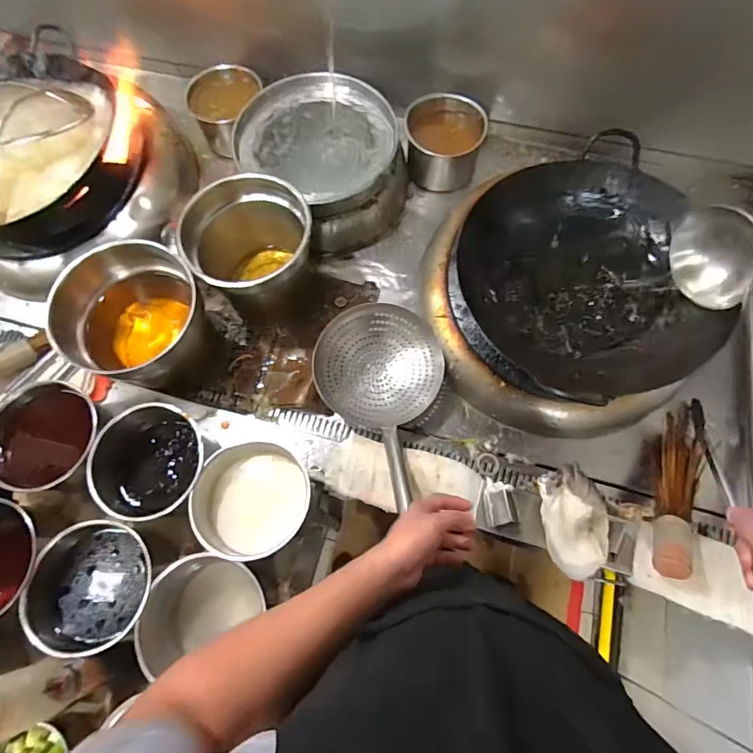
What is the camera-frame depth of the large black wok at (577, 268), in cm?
76.7
